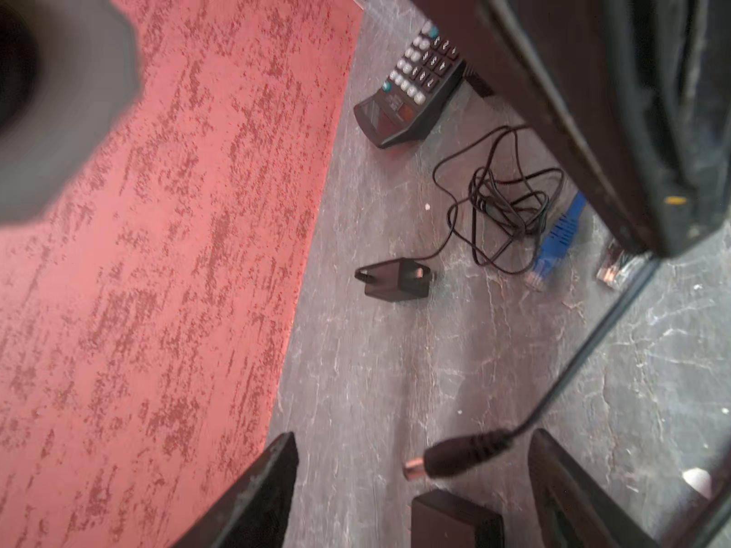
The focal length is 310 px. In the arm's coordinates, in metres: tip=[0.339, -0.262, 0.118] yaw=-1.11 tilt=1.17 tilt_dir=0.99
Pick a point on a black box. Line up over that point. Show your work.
Black box: pixel (450, 524)
Spot straight below the gripper: (570, 441)
Gap right in the picture ≈ -0.061 m
Gap up in the picture ≈ -0.038 m
Picture right, in the arm's axes = (cos(yaw), sin(yaw)) = (cos(-1.11), sin(-1.11)) = (0.445, -0.896)
Picture up, in the arm's axes = (-sin(yaw), cos(yaw)) = (0.896, 0.445)
Move = gap right × picture right + gap up × picture up = -0.061 × (0.445, -0.896) + (-0.038) × (0.896, 0.445) = (-0.061, 0.038) m
Goal = tip + move = (0.339, -0.262) + (-0.061, 0.038) = (0.278, -0.224) m
Distance to move = √((-0.061)² + 0.038²) = 0.072 m
Lined up before the move (within 0.02 m)? 0.072 ≥ 0.02, so no
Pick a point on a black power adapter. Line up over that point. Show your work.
Black power adapter: pixel (398, 278)
Spot straight below the gripper: (570, 441)
Gap right in the picture ≈ -0.094 m
Gap up in the picture ≈ 0.107 m
Picture right, in the arm's axes = (cos(yaw), sin(yaw)) = (cos(-1.11), sin(-1.11)) = (0.445, -0.896)
Picture up, in the arm's axes = (-sin(yaw), cos(yaw)) = (0.896, 0.445)
Move = gap right × picture right + gap up × picture up = -0.094 × (0.445, -0.896) + 0.107 × (0.896, 0.445) = (0.054, 0.132) m
Goal = tip + move = (0.339, -0.262) + (0.054, 0.132) = (0.393, -0.130) m
Distance to move = √(0.054² + 0.132²) = 0.143 m
Lined up before the move (within 0.02 m)? 0.143 ≥ 0.02, so no
